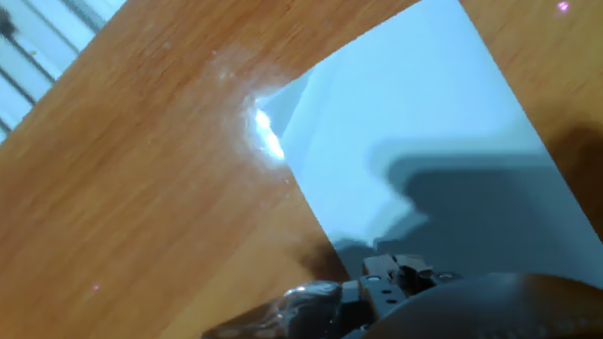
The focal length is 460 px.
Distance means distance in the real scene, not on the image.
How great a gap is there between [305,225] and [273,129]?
6.3 cm

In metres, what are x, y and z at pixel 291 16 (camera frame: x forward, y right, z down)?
(0.289, -0.006, -0.096)

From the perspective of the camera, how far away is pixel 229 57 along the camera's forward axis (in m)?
0.291

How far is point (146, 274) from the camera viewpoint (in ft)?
0.964

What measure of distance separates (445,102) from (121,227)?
0.217m

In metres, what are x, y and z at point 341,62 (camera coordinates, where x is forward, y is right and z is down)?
(0.288, 0.025, -0.067)

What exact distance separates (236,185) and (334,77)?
92 mm

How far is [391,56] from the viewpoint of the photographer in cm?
28.6

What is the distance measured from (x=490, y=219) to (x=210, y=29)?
212 millimetres

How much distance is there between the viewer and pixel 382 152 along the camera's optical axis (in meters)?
0.286

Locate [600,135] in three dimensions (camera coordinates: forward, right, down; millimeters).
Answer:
(281, 185, -21)

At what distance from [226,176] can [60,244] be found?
113mm

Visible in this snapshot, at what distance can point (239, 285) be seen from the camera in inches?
11.47

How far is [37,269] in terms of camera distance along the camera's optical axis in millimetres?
297

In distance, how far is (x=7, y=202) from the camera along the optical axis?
0.977ft

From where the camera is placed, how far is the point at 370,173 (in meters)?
0.287

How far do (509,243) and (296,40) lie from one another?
183mm

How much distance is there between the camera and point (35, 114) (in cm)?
29.7
